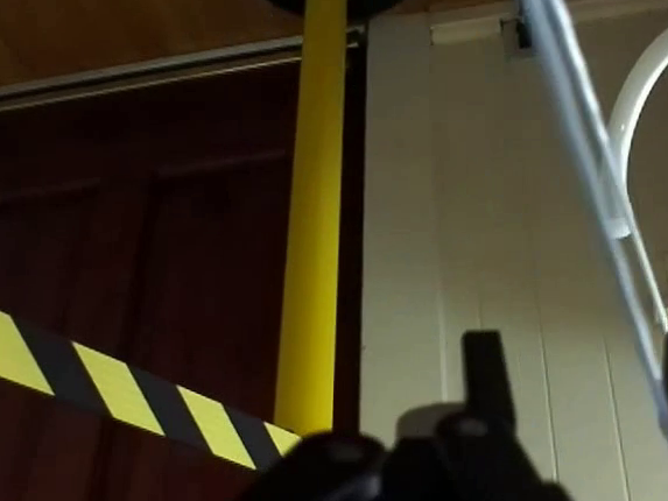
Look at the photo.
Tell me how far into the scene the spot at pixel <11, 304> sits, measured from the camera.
150.1 cm
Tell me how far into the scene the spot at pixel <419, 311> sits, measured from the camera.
124.2 cm
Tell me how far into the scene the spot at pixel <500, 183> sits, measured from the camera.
134.6 cm
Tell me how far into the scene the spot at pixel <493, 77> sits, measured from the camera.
149.6 cm
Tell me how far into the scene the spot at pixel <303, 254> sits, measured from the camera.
106.5 cm
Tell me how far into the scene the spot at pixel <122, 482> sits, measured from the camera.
123.1 cm
